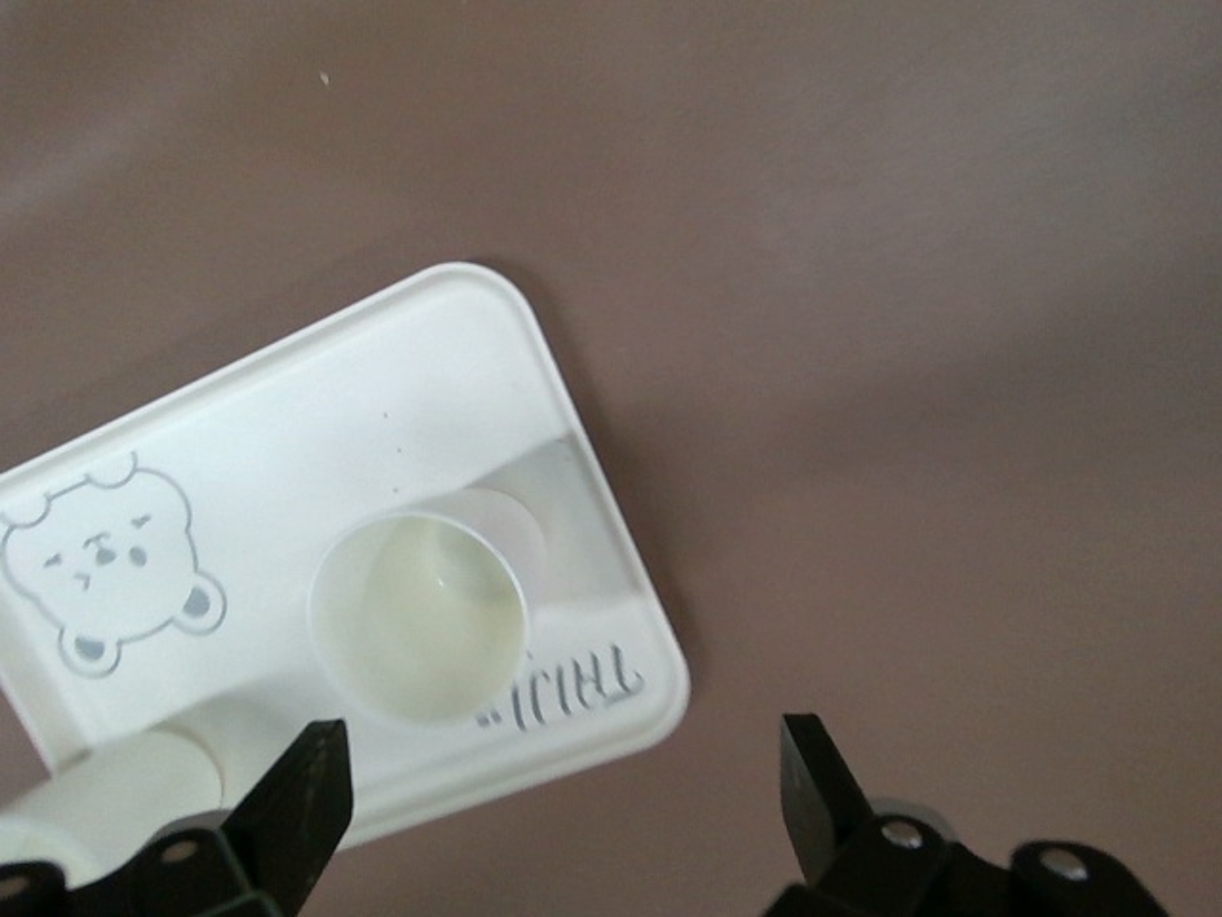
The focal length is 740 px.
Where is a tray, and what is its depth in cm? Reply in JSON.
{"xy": [384, 404], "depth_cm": 31.0}
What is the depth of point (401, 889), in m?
0.359
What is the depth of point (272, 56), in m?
0.294
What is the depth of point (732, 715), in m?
0.325
